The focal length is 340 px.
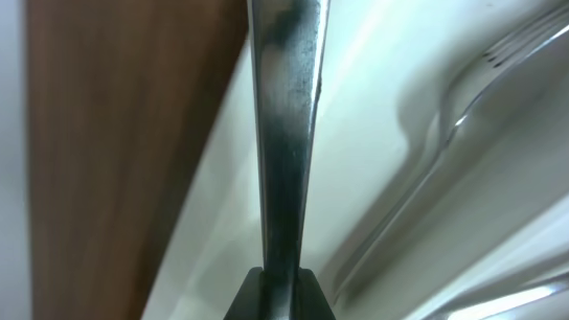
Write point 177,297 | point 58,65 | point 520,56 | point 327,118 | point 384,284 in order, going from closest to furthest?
1. point 520,56
2. point 327,118
3. point 384,284
4. point 177,297
5. point 58,65

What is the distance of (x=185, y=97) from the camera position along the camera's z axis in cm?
21.0

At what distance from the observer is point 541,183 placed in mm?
128

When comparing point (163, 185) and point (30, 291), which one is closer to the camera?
point (163, 185)

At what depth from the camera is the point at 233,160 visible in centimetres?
15.3

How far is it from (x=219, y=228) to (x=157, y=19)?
0.126m

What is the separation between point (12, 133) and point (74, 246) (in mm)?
130

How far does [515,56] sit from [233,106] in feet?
0.373

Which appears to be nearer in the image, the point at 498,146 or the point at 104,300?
the point at 498,146

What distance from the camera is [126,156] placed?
0.844 ft

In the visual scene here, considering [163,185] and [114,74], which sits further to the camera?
[163,185]

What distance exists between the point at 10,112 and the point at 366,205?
29.6cm

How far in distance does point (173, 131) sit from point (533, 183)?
198 millimetres

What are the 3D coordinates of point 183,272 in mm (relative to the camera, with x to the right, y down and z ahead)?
(-63, 70, 209)

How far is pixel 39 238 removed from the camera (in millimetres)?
376

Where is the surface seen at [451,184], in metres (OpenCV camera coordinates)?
(0.080, 0.012, 0.164)

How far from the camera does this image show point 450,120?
0.502 feet

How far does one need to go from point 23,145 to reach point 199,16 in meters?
0.240

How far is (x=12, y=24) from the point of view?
23.9 centimetres

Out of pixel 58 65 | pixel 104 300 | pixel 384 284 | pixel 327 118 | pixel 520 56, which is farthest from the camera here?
pixel 104 300

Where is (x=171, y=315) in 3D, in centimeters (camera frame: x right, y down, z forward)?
(-8.1, 11.1, 23.9)

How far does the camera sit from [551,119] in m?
0.133

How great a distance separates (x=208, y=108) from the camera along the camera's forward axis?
8.13 inches
